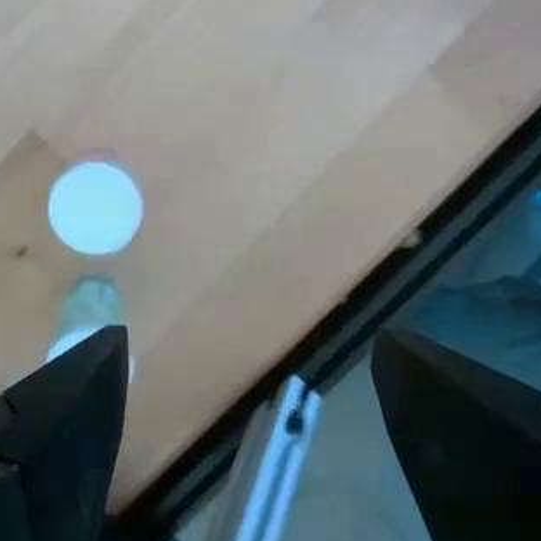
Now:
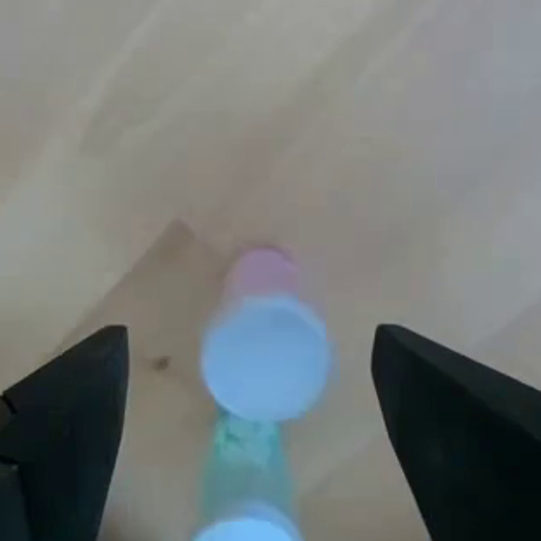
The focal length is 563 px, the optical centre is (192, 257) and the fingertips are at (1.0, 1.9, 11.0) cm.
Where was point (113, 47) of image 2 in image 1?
out of view
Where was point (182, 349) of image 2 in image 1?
[38, 237]
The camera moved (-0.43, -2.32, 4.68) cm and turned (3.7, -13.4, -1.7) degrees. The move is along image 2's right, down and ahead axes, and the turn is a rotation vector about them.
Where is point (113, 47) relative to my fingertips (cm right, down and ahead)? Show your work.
In image 1: out of view, so can't triangulate
Depth by eye: about 16.3 cm
Right of the camera = (x - centre x) * depth / focal length = (113 - 192) * 16.3 / 563 = -2.3 cm
Down from the camera = (y - centre y) * depth / focal length = (47 - 257) * 16.3 / 563 = -6.1 cm
Offset = (right, down, depth) - fingertips = (-2.3, -6.1, 16.3) - (1.0, 1.9, 11.0) = (-3.3, -8.0, 5.3) cm
If I closed now, would that point be between the fingertips? no
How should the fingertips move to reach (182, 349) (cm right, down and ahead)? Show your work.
In image 1: (38, 237)
Lens distortion: small
Corrected for the turn = (38, 237) rotated by (-3.7, 13.4, 1.7) degrees = (173, 271)
Parallax in y = 271 - 349 = -78 px
Pixels from centre = 271 - 257 = 14 px
Depth = (focal length * move down - pixels from centre * move ahead) / parallax = (563 * (-2.32) - 14 * 4.68) / (-78) = (-1306.16 - 65.52) / (-78) = -1371.68 / (-78) = 17.6 cm
Right of the camera = (x - centre x) * depth / focal length = (182 - 192) * 17.6 / 563 = -0.3 cm
Down from the camera = (y - centre y) * depth / focal length = (349 - 257) * 17.6 / 563 = 2.9 cm
Offset = (right, down, depth) - fingertips = (-0.3, 2.9, 17.6) - (1.0, 1.9, 11.0) = (-1.3, 1.0, 6.6) cm
If I closed now, would that point be between the fingertips? no
